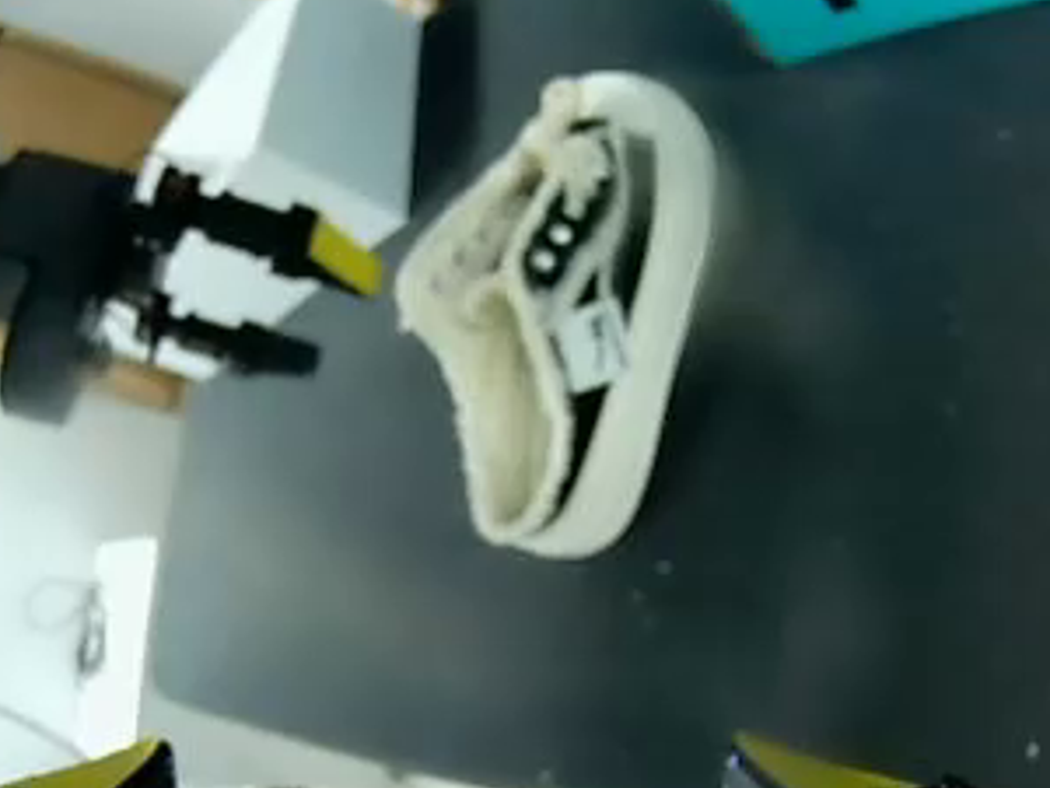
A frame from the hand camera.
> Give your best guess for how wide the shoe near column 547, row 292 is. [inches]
5.6 inches
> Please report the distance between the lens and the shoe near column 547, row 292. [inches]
11.8 inches
